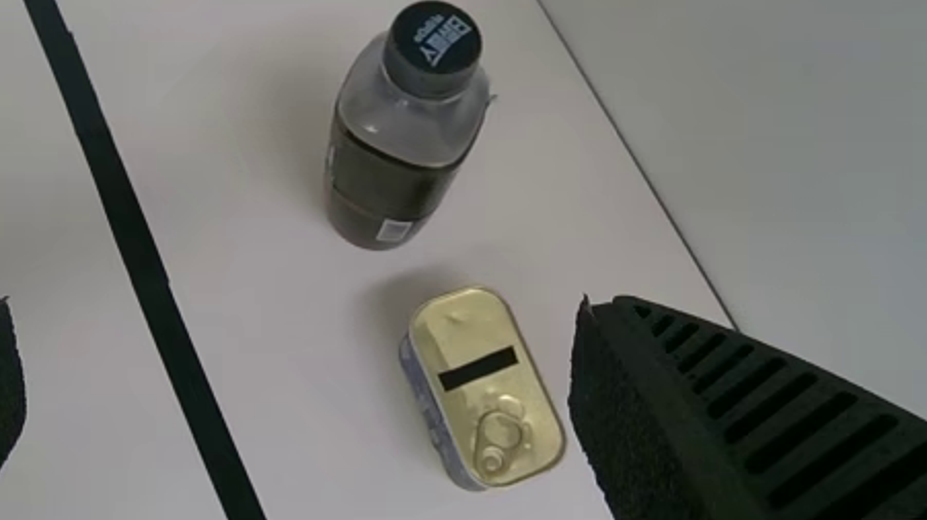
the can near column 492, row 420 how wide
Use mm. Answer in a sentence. The breadth of the can near column 492, row 420 is about 61 mm.
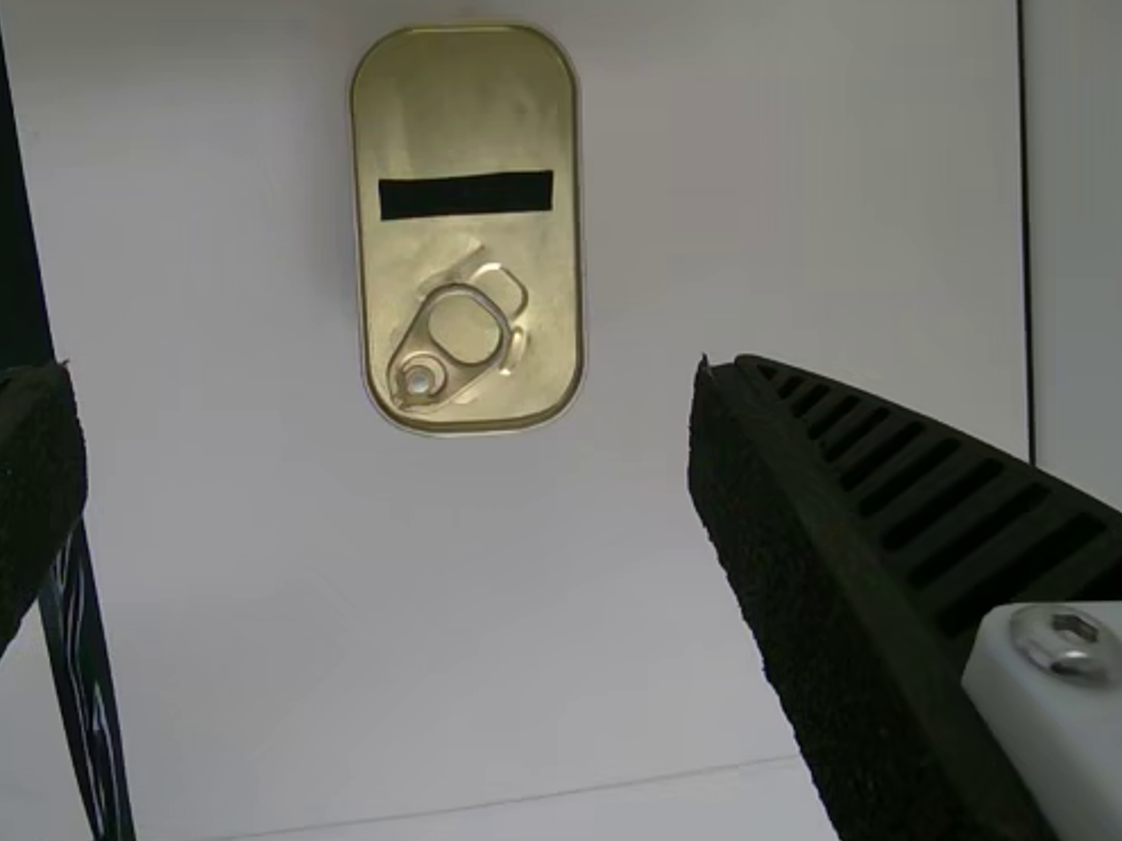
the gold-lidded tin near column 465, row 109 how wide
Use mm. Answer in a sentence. The breadth of the gold-lidded tin near column 465, row 109 is about 55 mm.
